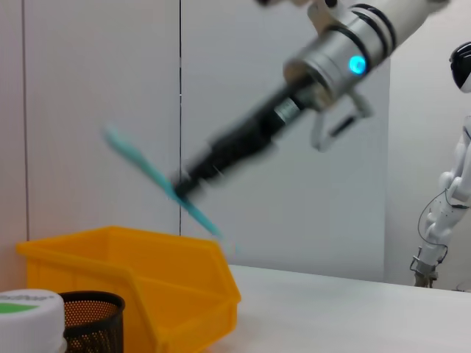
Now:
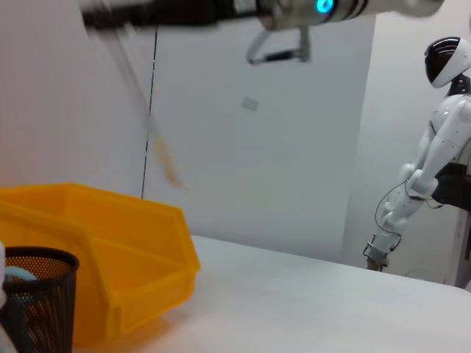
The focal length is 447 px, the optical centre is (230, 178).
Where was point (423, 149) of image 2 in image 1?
[460, 156]
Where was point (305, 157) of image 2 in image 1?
[335, 178]
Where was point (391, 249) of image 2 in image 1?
[438, 261]
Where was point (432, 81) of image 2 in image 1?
[460, 87]
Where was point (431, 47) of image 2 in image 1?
[455, 53]
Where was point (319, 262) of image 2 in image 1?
[362, 283]
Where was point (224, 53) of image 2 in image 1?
[245, 86]
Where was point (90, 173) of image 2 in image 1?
[129, 214]
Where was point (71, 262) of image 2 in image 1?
[118, 303]
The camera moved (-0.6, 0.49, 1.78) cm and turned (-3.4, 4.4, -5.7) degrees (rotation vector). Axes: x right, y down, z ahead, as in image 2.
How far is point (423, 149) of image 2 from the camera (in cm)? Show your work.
Match in image 1: (460, 156)
Lens distortion: small
Without the rotation = (460, 156) rotated by (3.4, -4.4, 5.7) degrees = (421, 151)
Disparity in x = 421 − 423 = -2 px, too small to triangulate
Depth by eye ≈ 204.1 cm
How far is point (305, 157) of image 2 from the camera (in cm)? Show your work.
Match in image 1: (335, 178)
Lens distortion: small
Without the rotation = (335, 178) rotated by (3.4, -4.4, 5.7) degrees = (300, 160)
Disparity in x = 300 − 305 = -5 px, too small to triangulate
Depth by eye ≈ 82.3 cm
